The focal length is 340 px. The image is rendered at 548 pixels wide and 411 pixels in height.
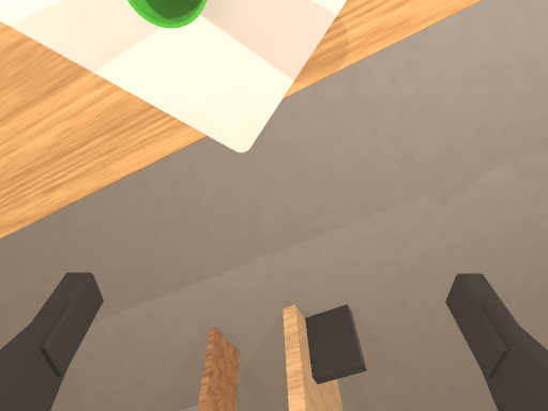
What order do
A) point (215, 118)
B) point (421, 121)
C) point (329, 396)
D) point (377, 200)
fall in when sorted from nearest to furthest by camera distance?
point (215, 118), point (421, 121), point (377, 200), point (329, 396)

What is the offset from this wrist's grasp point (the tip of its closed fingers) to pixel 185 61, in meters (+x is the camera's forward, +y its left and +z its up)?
(0.289, 0.103, 0.193)

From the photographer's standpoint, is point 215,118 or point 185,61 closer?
point 185,61

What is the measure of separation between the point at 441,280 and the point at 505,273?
0.946 ft

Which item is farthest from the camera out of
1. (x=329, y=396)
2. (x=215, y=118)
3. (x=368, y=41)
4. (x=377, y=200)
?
(x=329, y=396)

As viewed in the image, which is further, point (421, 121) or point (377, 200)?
point (377, 200)

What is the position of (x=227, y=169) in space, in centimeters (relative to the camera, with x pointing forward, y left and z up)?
(120.4, 16.5, 12.7)

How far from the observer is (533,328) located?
5.892 ft

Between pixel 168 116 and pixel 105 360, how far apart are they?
188.8 centimetres

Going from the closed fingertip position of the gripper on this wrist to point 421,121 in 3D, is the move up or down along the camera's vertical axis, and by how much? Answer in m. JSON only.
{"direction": "up", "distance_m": 0.303}

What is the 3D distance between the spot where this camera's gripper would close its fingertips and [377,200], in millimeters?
1258

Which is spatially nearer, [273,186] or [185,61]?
[185,61]

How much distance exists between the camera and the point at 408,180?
4.104 ft

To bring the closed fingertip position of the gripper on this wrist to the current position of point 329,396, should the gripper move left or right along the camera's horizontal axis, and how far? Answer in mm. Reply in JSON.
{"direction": "right", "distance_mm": 253}

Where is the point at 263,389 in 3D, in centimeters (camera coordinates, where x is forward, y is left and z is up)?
(207.7, 6.2, -112.4)

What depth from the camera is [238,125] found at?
441 mm

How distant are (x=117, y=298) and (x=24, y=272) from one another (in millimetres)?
393

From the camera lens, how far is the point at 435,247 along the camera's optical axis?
1447mm

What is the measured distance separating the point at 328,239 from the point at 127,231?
0.808 meters

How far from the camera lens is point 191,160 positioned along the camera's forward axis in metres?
1.179

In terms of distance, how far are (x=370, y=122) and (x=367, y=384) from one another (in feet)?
5.570

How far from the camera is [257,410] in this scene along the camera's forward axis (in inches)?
87.82

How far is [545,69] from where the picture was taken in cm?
103.7

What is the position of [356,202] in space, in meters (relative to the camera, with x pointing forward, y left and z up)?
(1.302, -0.319, 0.010)

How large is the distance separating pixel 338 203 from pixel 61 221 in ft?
3.520

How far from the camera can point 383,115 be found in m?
1.106

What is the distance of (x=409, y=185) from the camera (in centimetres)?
126.4
